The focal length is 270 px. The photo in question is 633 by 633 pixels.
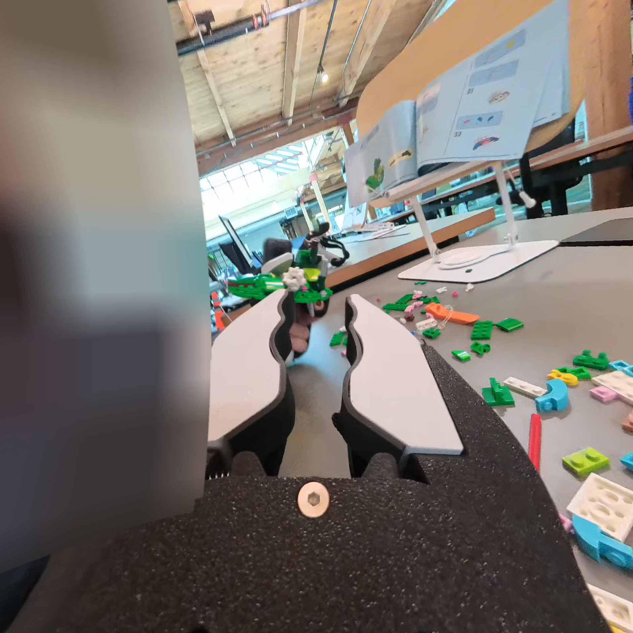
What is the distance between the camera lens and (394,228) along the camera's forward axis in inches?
45.15

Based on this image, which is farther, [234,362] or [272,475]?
[272,475]

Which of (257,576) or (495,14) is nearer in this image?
(257,576)

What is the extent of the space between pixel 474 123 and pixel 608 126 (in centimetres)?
264.0

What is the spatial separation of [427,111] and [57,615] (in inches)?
22.05

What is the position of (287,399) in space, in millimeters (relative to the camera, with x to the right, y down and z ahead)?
(-8, 24, 77)

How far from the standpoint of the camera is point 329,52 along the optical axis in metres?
4.256

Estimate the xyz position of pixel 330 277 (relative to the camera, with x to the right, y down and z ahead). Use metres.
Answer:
(0.035, -0.096, 0.650)

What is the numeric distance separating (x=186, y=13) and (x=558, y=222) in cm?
374.0

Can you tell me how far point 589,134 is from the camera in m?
2.001

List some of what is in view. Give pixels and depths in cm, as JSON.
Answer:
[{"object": "table", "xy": [565, 294], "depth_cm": 27.5}, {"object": "booklet stand", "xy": [479, 256], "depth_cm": 46.2}]

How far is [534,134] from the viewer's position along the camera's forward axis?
33.3 centimetres

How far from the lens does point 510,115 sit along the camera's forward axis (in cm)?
33.8

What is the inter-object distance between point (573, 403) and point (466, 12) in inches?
20.71

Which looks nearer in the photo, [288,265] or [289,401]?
[289,401]

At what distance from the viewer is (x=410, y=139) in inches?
17.91

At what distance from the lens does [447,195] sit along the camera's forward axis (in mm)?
2501

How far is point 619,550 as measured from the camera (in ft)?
0.312
